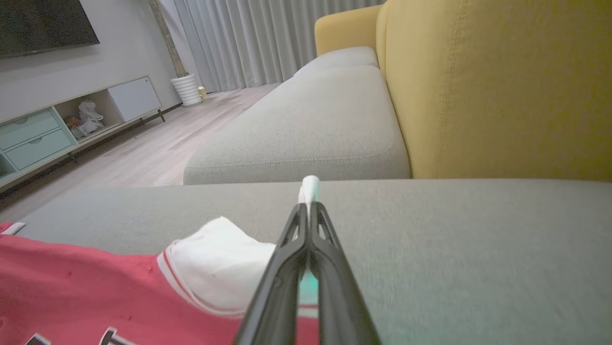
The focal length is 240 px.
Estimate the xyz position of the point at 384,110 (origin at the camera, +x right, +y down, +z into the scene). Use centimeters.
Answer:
(21.8, -22.8, 65.9)

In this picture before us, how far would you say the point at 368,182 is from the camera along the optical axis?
0.336 meters

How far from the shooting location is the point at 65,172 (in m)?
1.835

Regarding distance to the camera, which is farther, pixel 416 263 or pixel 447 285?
pixel 416 263

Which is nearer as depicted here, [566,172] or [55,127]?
[566,172]

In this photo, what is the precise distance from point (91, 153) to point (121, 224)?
257.5 centimetres

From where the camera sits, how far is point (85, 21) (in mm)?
2109

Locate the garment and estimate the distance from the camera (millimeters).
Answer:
(220,258), 149 millimeters

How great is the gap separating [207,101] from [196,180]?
3.197 metres

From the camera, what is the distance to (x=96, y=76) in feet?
7.598

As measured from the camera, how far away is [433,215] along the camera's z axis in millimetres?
245

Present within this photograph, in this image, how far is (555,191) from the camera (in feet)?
0.857

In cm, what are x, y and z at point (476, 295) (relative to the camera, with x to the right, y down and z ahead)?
(12.4, 7.6, 16.8)

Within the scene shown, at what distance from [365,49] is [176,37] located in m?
2.841

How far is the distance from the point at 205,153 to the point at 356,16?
238.6 cm

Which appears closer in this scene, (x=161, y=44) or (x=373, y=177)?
(x=373, y=177)

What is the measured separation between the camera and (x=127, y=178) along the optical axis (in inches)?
58.74

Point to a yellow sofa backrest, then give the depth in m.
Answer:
(478, 86), 0.319 m

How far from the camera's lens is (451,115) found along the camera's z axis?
14.12 inches
